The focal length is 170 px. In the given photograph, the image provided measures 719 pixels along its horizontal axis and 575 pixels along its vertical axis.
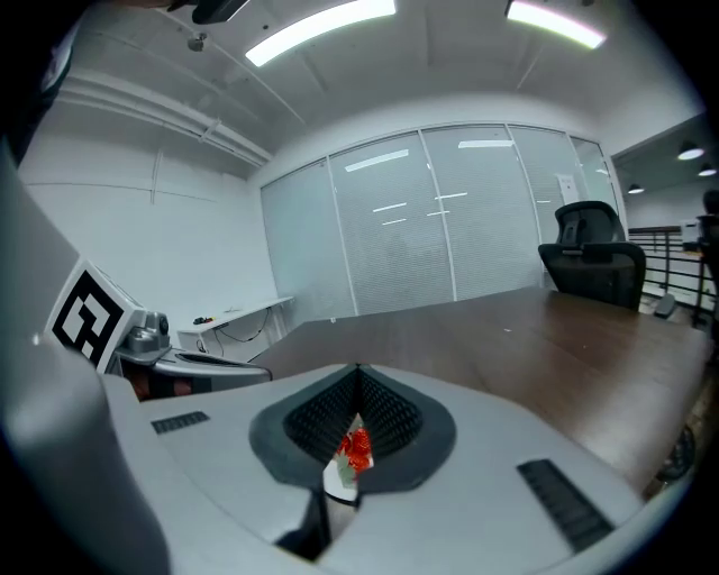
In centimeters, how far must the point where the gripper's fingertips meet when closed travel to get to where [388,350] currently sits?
34.7

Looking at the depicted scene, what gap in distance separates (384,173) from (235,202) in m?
1.98

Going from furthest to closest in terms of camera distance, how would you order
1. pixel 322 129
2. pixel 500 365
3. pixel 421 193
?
pixel 322 129 > pixel 421 193 > pixel 500 365

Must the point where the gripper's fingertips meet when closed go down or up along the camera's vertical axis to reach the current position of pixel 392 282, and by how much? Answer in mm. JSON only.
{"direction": "up", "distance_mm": 68}

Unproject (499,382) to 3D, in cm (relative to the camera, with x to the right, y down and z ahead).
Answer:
(23.3, 16.5, 21.2)

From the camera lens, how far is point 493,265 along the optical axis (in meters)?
1.44

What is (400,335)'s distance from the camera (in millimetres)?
498

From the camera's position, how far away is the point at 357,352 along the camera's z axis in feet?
1.47

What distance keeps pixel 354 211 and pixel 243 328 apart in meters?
1.79

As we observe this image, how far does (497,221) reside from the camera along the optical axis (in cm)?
136.1

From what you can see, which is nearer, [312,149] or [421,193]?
[421,193]

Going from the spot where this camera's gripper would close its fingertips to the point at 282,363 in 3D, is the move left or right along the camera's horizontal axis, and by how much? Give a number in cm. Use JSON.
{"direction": "left", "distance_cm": 21.6}

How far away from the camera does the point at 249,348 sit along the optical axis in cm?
164.4

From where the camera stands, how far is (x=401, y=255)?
1702 mm

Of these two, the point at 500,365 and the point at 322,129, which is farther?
the point at 322,129

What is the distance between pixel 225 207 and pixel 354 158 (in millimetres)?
1732

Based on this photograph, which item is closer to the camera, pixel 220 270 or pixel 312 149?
pixel 220 270

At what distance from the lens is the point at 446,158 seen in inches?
55.29

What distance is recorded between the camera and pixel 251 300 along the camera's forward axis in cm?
192.3

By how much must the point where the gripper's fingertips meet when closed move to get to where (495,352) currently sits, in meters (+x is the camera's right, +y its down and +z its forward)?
(0.299, 0.094, 0.186)

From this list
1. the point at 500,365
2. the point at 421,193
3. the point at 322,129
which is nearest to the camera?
the point at 500,365

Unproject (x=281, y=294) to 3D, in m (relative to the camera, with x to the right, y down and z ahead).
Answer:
(-1.090, 0.152, 2.218)

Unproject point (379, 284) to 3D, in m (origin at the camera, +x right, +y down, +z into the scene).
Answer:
(0.205, 0.009, 1.814)

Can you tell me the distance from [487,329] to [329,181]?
80.97 inches

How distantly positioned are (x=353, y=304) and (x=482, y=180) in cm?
194.0

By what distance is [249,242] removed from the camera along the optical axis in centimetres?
201.6

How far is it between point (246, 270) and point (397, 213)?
1.94 metres
